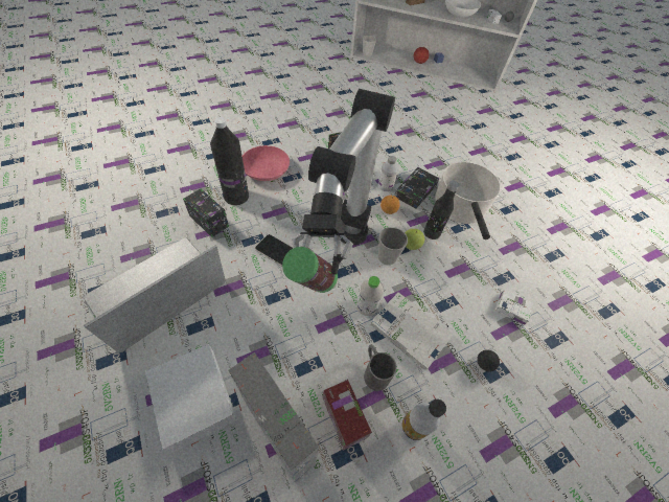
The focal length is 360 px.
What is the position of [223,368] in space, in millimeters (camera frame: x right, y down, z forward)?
(-290, 306, 944)

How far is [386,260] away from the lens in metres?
1.147

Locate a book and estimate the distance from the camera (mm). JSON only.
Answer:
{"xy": [411, 331], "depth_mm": 1019}

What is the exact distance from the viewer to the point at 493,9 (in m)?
1.678

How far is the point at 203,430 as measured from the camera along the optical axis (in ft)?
2.646

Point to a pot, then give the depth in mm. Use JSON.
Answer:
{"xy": [473, 189], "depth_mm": 1392}

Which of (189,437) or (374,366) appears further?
(374,366)

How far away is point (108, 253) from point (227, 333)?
0.478 meters

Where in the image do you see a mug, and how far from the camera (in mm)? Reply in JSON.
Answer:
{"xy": [379, 369], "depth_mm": 965}

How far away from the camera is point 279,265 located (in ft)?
3.737

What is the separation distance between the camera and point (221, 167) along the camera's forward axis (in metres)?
1.141

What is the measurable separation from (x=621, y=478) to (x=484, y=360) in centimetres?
38.9

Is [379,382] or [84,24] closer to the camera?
[379,382]

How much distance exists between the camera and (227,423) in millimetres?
852

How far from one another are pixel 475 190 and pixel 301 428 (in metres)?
1.114

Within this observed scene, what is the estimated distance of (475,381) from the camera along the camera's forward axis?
0.968 metres

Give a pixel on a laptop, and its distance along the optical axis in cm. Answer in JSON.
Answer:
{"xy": [156, 296], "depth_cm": 87.9}

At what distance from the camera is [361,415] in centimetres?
83.0

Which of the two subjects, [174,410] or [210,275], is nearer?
[174,410]

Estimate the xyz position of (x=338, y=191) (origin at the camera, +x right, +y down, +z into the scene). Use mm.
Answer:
(8, -127, 779)

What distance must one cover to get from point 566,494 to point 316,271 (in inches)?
30.76
